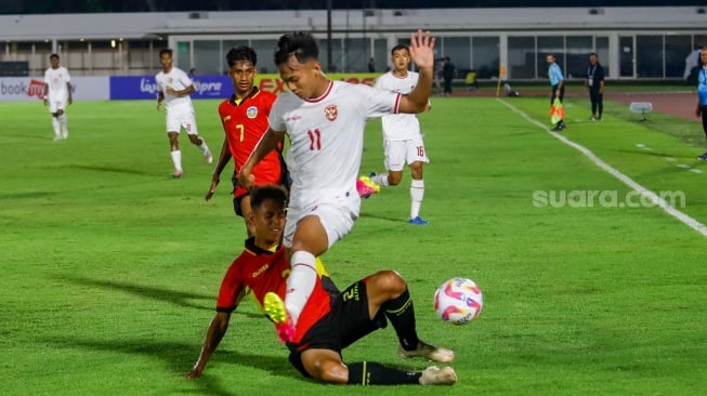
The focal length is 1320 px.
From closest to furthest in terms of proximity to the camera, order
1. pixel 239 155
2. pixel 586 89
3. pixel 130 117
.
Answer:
pixel 239 155 → pixel 130 117 → pixel 586 89

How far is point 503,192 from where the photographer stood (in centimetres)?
2130

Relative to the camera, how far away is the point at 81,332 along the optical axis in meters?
10.1

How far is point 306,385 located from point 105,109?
2033 inches

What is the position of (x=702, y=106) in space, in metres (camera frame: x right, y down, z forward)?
(7.35, -1.93, 27.80)

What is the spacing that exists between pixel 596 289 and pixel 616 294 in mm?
335

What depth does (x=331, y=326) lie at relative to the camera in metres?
7.95

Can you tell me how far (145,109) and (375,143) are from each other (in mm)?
24982

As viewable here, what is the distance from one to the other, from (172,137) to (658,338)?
1667 cm

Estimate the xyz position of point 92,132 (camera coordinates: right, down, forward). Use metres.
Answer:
(-8.08, -2.03, 40.81)

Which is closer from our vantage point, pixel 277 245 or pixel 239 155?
pixel 277 245

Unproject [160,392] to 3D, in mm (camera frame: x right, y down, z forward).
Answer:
(-1168, 1178, 7992)

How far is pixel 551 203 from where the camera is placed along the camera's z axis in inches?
758

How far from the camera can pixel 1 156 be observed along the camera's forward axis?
31609 millimetres

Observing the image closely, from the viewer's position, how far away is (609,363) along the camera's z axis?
28.0 feet

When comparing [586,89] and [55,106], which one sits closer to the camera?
[55,106]

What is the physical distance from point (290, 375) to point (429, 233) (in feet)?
26.0

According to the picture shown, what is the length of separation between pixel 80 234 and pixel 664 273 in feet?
25.0

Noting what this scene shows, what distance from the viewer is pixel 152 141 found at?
3631 cm

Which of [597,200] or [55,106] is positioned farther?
[55,106]

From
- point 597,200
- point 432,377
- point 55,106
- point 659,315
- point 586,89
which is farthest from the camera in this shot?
point 586,89

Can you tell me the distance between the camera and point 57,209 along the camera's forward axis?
19.8m

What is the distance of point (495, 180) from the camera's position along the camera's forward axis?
23438 mm
